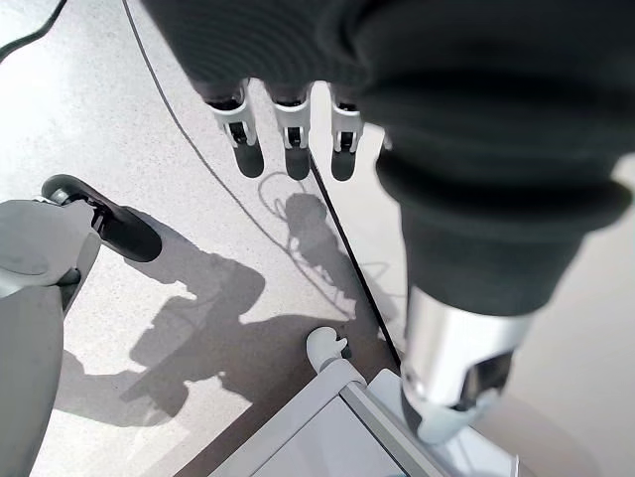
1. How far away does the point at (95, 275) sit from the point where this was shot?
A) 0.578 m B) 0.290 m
A
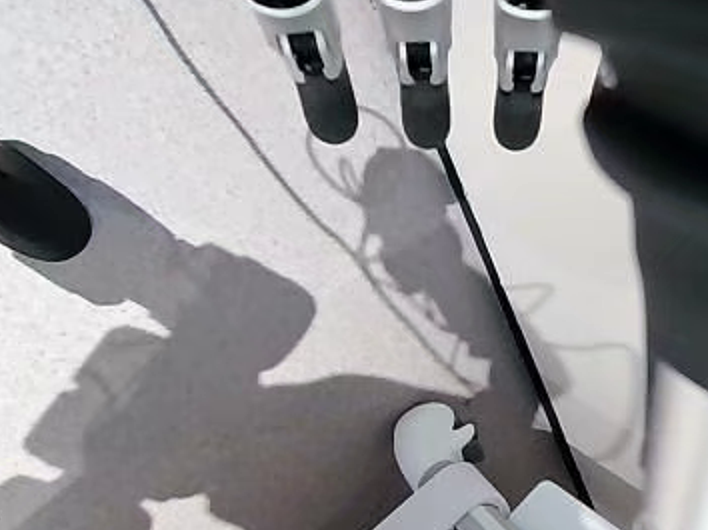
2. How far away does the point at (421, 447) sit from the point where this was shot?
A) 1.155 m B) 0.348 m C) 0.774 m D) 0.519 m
C
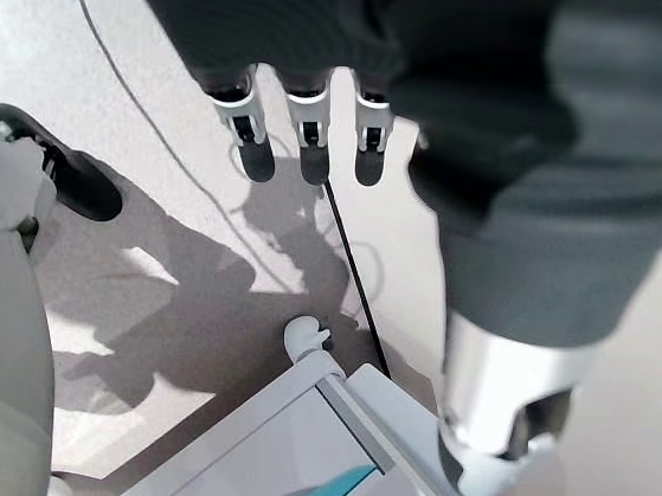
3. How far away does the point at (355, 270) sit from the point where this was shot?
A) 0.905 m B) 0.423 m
A
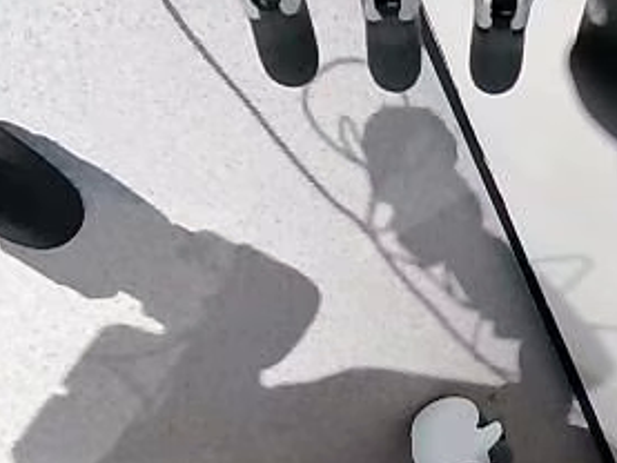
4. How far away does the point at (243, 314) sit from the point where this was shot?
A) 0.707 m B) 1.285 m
A
